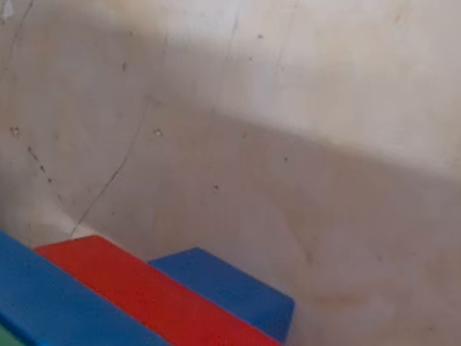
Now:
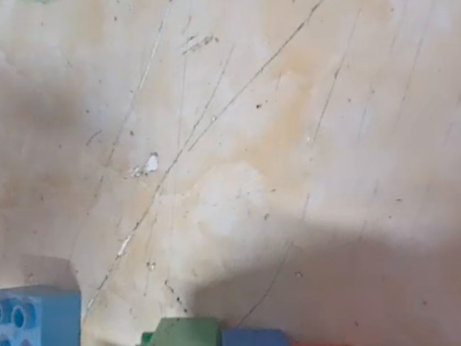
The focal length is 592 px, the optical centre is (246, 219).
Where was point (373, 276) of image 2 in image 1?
[233, 130]
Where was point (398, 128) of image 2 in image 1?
out of view
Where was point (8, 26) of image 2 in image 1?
out of view
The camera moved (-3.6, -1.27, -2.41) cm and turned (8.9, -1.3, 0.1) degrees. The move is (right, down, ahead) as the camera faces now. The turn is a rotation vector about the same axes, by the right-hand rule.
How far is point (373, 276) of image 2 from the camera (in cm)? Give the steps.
Same point in image 1: (233, 130)
Lens distortion: small, but non-square pixels can throw off triangulation
Depth ≈ 16.8 cm
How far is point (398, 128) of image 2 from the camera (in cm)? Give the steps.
Same point in image 1: out of view, so can't triangulate
Depth ≈ 16.3 cm
